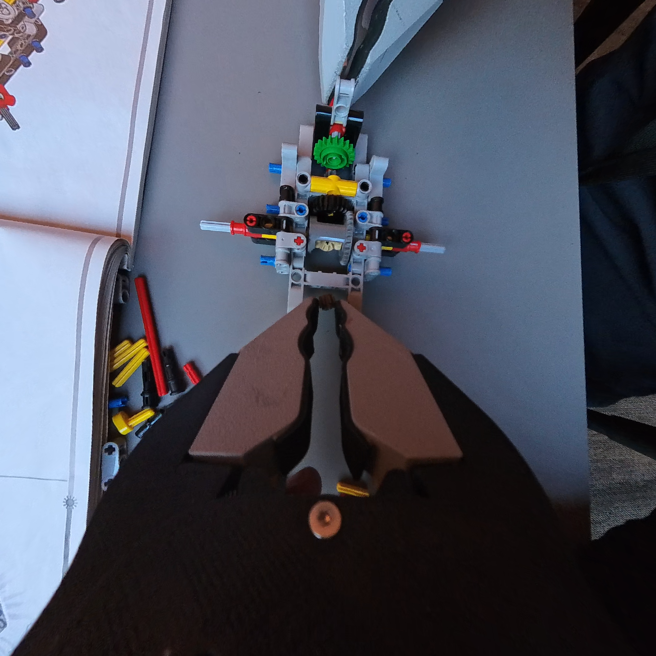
the spot at pixel column 431, row 368 z-depth ... 9.0 cm
the spot at pixel column 630, row 413 → the spot at pixel column 431, row 368 length ... 146.9 cm
lens-to-spot at pixel column 426, row 407 distance ... 7.6 cm
the spot at pixel column 88, row 181 camera depth ... 14.3 cm
camera range to the spot at pixel column 181, row 118 ... 15.6 cm
3D distance between the spot at pixel column 88, row 181 and the spot at pixel column 625, row 560 ... 38.0 cm
lens-to-spot at pixel column 365, row 442 distance ... 6.8 cm
the spot at pixel column 625, row 560 depth estimate ... 17.1 cm
